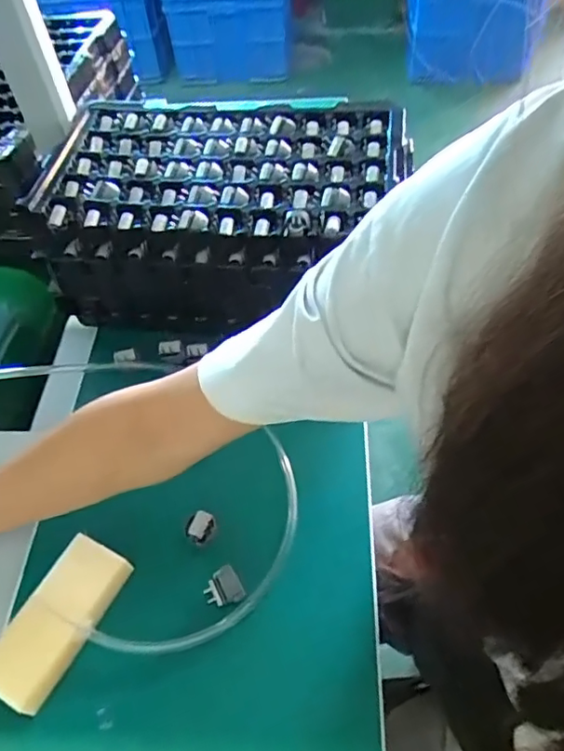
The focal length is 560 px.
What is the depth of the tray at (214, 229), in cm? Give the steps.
Endpoints: (39, 175), (413, 170)
Actual size ≈ 40.4 cm
Size in the image = √((413 − 39)² + (175 − 170)²) = 374 px
Distance = focal length × actual size ÷ size in the image = 560 × 40.4 ÷ 374 = 60.5 cm
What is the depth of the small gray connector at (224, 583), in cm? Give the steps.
Endpoints: (219, 568), (237, 604)
Actual size ≈ 3.2 cm
Size in the image = √((237 − 219)² + (604 − 568)²) = 40 px
Distance = focal length × actual size ÷ size in the image = 560 × 3.2 ÷ 40 = 44.8 cm
